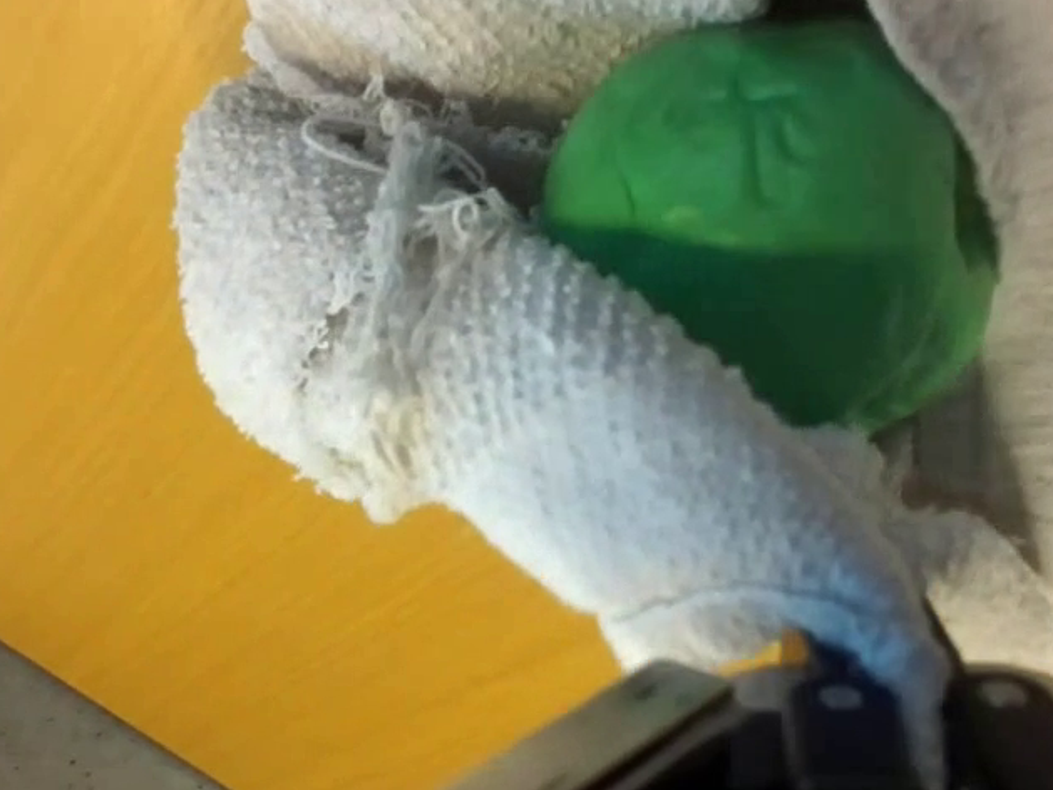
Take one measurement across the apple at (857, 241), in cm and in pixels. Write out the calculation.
True size ≈ 7.8 cm
Edge pixels: (625, 62), (983, 338)
Apparent size = √((983 - 625)² + (338 - 62)²) = 452 px
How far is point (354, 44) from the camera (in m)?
0.234
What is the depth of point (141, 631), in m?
0.515
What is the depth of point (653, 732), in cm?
11.7
